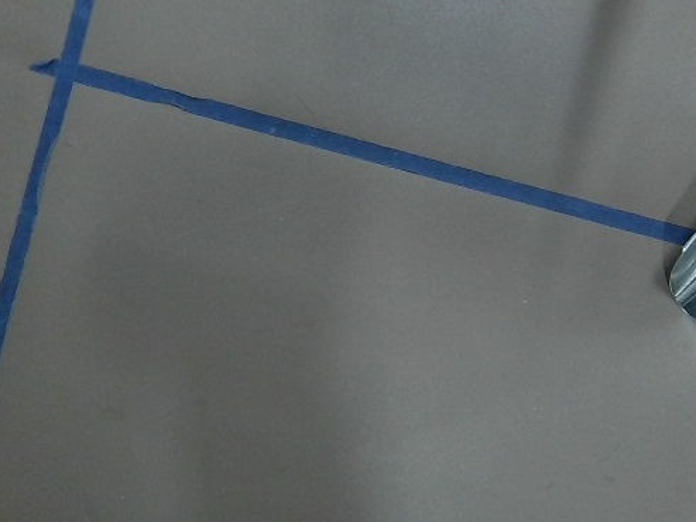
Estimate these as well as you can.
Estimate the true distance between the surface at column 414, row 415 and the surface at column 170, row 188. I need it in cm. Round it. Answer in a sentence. It comes to 18 cm.
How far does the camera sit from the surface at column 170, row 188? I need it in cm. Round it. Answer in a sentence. I'd say 36 cm.
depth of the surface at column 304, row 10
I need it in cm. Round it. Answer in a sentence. I'd estimate 35 cm.
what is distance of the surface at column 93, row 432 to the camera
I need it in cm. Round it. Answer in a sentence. The surface at column 93, row 432 sits about 37 cm away.
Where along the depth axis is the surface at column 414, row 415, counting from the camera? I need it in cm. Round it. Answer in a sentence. That's 36 cm.
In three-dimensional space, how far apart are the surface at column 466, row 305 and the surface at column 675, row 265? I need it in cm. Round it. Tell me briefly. approx 11 cm
